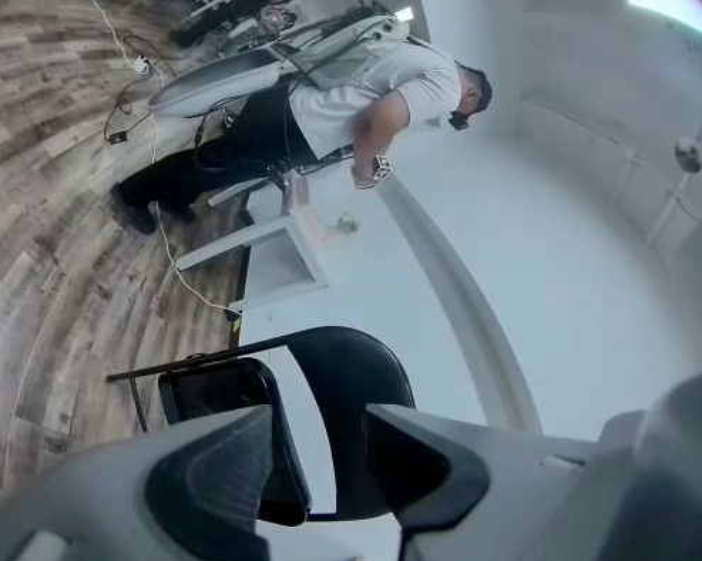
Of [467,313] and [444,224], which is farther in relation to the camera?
[444,224]

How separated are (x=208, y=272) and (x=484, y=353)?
5.635 ft

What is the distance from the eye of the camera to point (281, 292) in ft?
4.547

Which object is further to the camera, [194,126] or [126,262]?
[194,126]

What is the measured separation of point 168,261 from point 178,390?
905 millimetres

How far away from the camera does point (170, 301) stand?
88.2 centimetres

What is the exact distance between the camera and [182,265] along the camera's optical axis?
3.289 ft

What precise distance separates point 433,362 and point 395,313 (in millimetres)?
333

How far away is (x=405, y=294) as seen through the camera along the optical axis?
49.66 inches

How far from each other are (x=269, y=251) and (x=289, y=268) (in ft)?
1.153

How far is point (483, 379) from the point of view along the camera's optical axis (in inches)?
35.05

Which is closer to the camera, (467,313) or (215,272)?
(467,313)

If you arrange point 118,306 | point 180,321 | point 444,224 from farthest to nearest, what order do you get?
point 444,224 > point 180,321 > point 118,306

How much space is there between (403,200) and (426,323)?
43.18 inches

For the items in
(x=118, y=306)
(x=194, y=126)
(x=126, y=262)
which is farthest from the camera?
(x=194, y=126)

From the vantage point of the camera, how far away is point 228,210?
1.800 m

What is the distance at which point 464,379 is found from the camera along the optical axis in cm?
90.9

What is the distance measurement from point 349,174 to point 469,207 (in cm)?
114.3

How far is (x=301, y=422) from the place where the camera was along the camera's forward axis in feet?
2.966

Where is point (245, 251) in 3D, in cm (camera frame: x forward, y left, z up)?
(186.1, 97.5, 29.2)

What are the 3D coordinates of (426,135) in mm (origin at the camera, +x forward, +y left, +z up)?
(1902, -757, 1399)

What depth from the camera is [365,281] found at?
137.5 centimetres

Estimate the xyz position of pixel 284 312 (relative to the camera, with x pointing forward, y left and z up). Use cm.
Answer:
(134.2, 43.5, -20.7)
